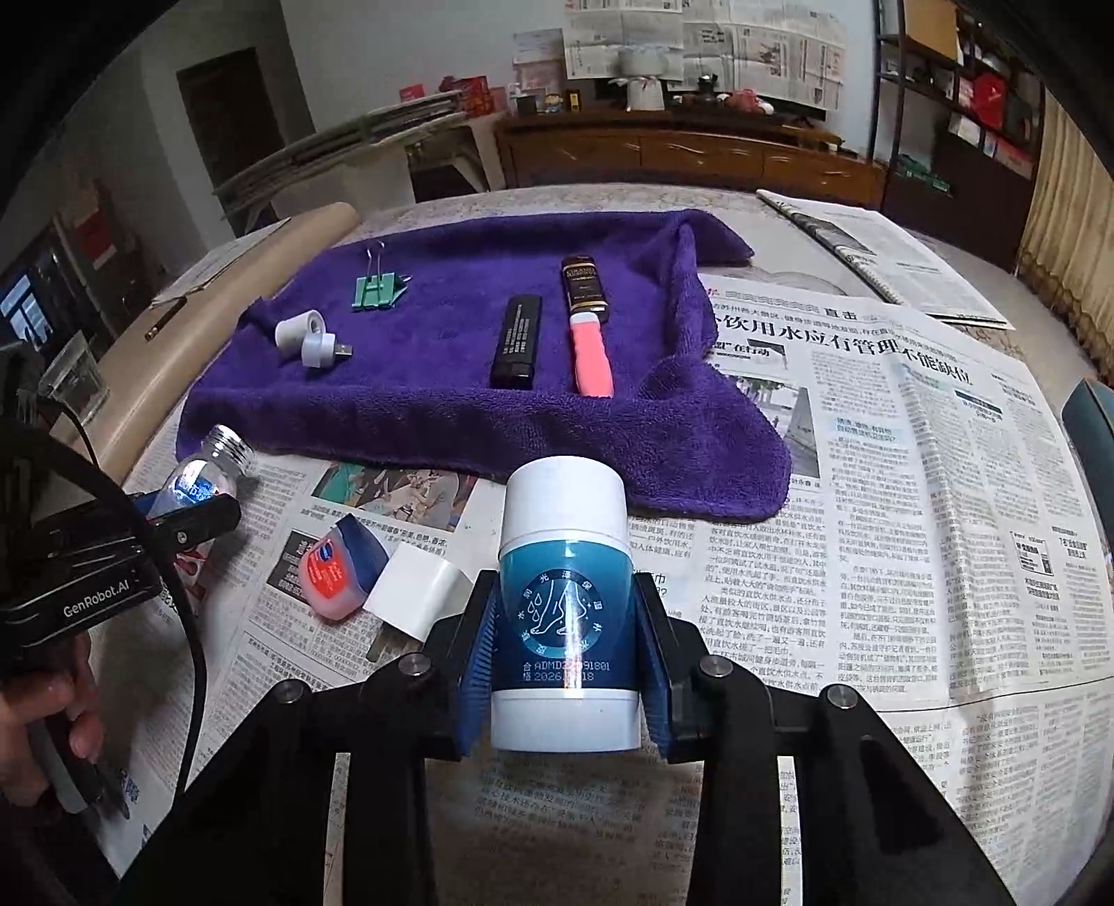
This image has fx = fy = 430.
### Can you tell how far the blue stick tube is from the camera in cm?
8.5 cm

### Does a 1 cm opening suffice to grasp the blue stick tube across its width? (Y/N)
N

